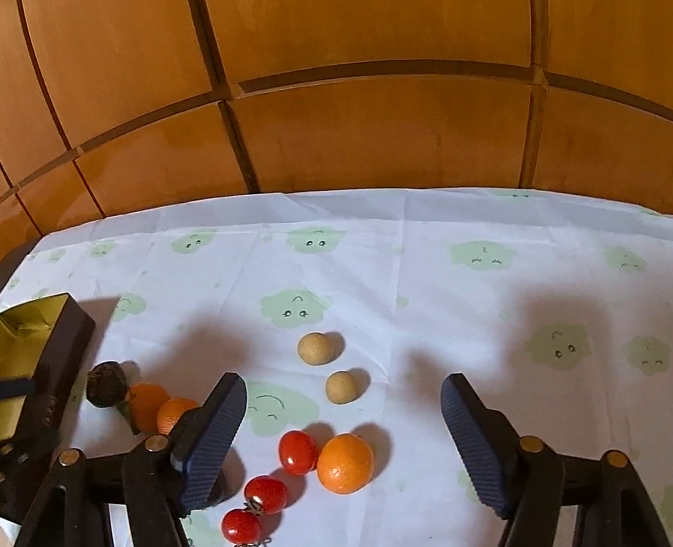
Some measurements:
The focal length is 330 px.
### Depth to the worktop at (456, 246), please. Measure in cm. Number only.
31.9

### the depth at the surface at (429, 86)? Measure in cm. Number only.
31.7

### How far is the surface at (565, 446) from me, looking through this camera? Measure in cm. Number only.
16.5

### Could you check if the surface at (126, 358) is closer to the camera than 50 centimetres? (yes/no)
Yes.

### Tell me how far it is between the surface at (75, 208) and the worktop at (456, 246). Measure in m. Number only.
0.761

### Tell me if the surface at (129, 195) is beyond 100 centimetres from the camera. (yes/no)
No.

